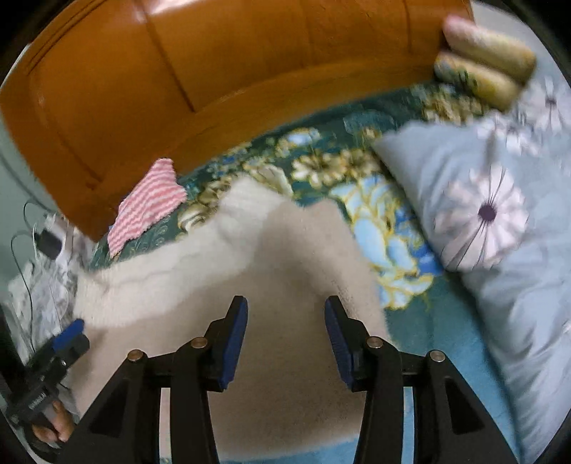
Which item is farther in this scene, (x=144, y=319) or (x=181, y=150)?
(x=181, y=150)

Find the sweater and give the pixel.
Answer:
(285, 257)

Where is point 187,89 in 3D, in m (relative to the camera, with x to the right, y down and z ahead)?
(-0.191, -0.306, 0.317)

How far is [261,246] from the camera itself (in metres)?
0.184

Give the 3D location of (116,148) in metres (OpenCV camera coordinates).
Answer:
(-0.354, -0.203, 0.324)

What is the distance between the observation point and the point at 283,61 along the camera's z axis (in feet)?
1.123

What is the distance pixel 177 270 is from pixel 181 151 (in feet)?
1.101

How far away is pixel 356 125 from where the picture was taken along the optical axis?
39.1 centimetres

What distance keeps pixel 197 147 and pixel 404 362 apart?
0.507 meters

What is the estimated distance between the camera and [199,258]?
207mm

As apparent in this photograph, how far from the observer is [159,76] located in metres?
0.270

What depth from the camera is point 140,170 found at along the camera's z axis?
39.4cm

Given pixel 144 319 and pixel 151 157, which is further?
pixel 151 157

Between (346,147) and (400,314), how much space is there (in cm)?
29.9

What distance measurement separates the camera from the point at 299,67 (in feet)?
1.190

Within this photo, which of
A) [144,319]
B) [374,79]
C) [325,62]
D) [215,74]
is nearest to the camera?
[144,319]

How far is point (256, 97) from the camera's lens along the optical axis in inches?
15.44

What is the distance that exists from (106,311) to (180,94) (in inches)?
15.65
